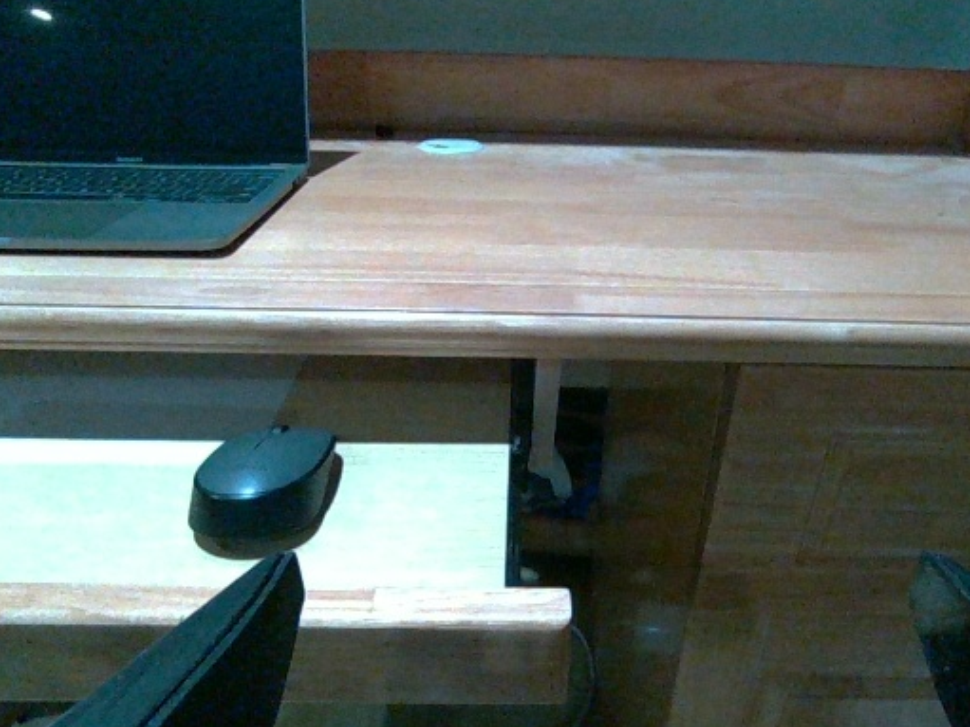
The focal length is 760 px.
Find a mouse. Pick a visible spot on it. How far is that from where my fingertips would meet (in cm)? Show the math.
Where the fingertips would meet: pixel (587, 575), depth ≈ 10.0 cm
Mouse: pixel (259, 486), depth ≈ 34.1 cm
Ahead = object depth − fingertip depth = 34.1 − 10.0 = 24.1 cm
Right of the fingertips ≈ -13.0 cm
Down from the fingertips ≈ 1.4 cm
Distance = √(ahead² + right² + down²) = √(24.1² + (-13.0)² + 1.4²) = 27.4 cm
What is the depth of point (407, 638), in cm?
27.8
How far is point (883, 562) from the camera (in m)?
0.486
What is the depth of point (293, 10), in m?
0.594
